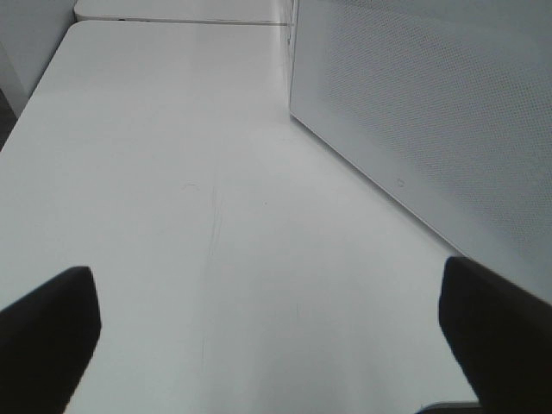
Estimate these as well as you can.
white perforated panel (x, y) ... (448,129)
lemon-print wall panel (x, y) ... Not found
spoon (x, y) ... Not in view
